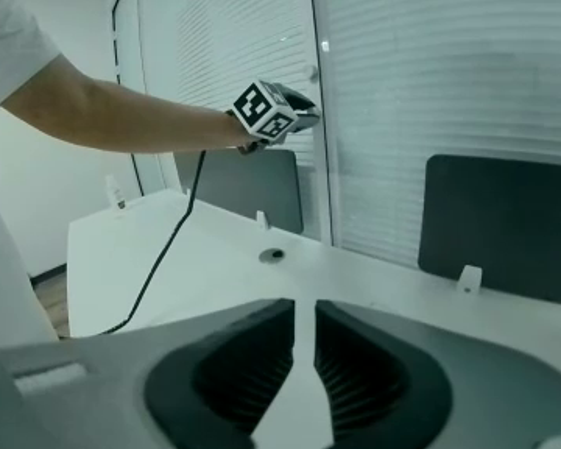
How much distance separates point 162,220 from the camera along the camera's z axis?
0.898 meters

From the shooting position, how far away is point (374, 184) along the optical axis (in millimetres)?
464

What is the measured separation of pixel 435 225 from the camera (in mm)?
373

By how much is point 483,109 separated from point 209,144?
1.474ft

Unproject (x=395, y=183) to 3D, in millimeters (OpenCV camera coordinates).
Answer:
(228, -78, 431)

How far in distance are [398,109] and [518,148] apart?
21.9 cm

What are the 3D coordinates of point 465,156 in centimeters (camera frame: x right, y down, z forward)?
(28.9, -9.7, 29.4)

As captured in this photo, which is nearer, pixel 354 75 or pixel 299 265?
pixel 354 75

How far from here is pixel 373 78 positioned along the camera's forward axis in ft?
1.223

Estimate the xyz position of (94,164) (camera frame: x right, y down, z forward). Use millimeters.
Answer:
(-1763, -495, 1878)

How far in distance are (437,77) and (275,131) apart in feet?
0.971

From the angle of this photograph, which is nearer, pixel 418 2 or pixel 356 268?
pixel 418 2

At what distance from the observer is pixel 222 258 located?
2.031 feet

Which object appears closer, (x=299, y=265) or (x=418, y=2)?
(x=418, y=2)

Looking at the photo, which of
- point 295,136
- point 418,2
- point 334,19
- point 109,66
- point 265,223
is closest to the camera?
point 418,2

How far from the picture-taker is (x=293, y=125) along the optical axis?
1.277 feet

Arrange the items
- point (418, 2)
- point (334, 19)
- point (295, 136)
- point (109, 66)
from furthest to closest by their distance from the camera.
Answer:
point (109, 66) → point (295, 136) → point (334, 19) → point (418, 2)

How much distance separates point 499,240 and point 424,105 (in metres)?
0.267

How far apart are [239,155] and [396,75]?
0.496 m

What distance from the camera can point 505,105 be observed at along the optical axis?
0.237 m

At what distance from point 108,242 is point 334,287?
0.797m

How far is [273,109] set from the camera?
31.5 centimetres

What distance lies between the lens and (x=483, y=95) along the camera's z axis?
0.255m
